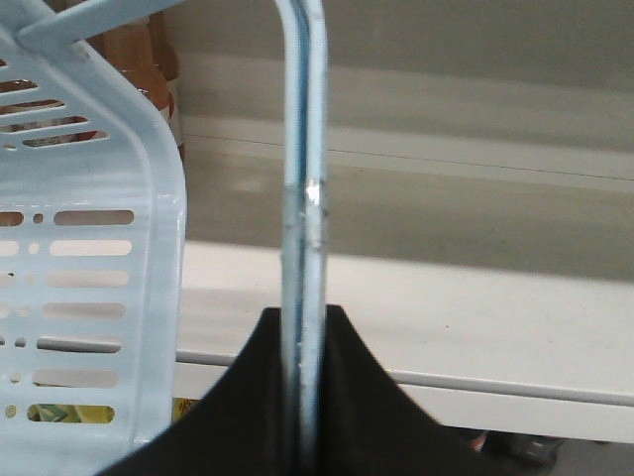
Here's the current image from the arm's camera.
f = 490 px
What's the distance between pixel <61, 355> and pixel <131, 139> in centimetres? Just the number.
11.5
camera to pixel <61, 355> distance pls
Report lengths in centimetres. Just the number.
24.1
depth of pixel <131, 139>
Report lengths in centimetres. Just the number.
21.1
